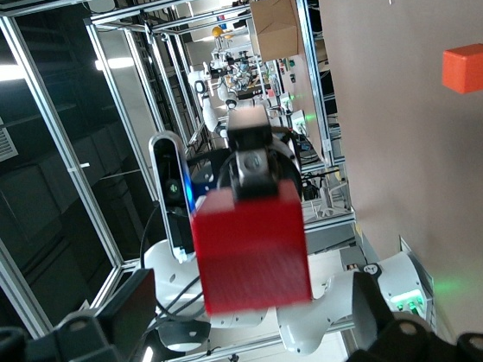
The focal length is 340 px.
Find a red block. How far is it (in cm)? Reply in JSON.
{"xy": [251, 247], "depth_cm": 16.0}
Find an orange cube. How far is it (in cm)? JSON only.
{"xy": [471, 66], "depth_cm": 41.1}
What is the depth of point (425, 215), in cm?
76.0
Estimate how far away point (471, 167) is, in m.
0.532
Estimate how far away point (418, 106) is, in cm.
67.0
